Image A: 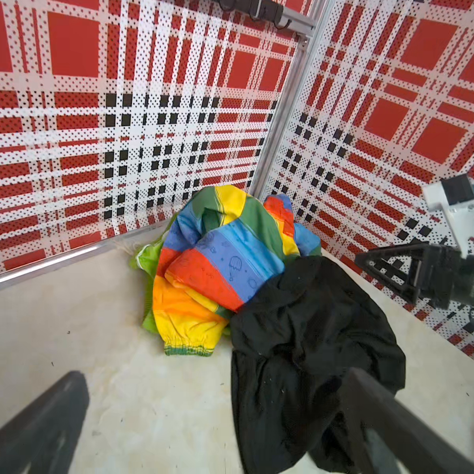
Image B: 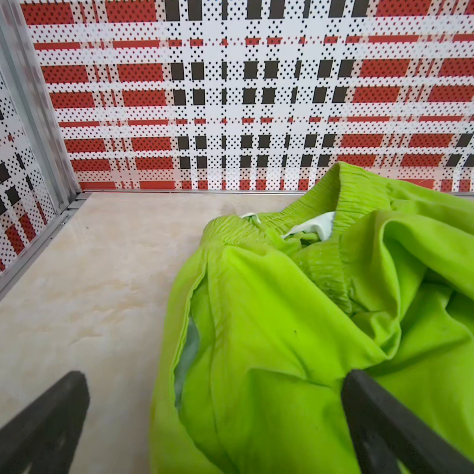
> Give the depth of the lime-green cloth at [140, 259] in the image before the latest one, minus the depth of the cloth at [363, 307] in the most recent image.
323 millimeters
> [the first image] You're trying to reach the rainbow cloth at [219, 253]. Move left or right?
right
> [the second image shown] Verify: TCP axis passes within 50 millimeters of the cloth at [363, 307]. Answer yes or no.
no
